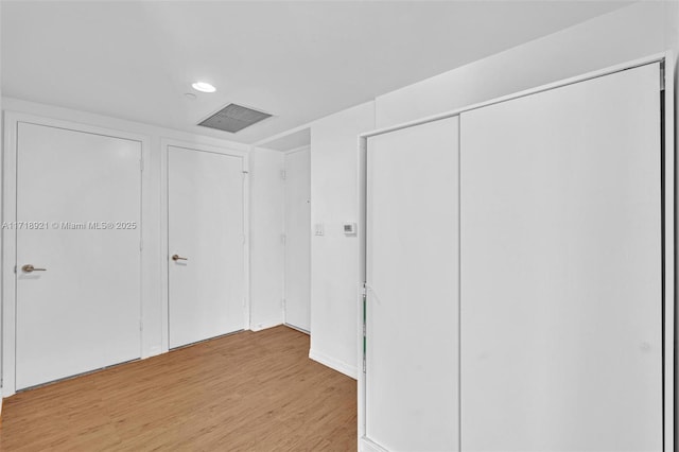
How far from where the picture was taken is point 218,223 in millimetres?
3787

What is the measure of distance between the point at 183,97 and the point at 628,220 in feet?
9.48

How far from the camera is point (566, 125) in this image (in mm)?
1164

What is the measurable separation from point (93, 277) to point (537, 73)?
3.94 m

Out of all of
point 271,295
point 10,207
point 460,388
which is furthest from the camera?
point 271,295

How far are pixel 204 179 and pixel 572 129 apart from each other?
3.54 meters

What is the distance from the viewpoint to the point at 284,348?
3486 millimetres

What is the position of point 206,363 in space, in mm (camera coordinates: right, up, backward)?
(-1353, -1396, -3109)

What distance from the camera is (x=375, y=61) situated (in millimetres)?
1999

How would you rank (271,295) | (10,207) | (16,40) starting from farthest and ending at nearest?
(271,295)
(10,207)
(16,40)

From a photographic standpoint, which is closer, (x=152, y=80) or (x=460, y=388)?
(x=460, y=388)

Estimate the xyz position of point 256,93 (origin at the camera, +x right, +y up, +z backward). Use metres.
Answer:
(-0.67, 1.07, -2.47)

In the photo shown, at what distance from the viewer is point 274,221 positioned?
4230 mm

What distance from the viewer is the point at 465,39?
1771 millimetres

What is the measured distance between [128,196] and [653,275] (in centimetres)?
386

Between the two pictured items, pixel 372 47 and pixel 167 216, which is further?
pixel 167 216

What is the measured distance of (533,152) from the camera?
1.24 metres

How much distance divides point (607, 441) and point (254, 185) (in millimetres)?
3836

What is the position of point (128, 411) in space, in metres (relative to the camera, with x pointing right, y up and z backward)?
(-1.59, -1.40, -2.31)

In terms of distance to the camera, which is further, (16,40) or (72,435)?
(72,435)

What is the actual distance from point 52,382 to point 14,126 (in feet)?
7.30

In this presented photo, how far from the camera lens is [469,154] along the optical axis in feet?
4.66

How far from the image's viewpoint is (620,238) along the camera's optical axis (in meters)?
1.05
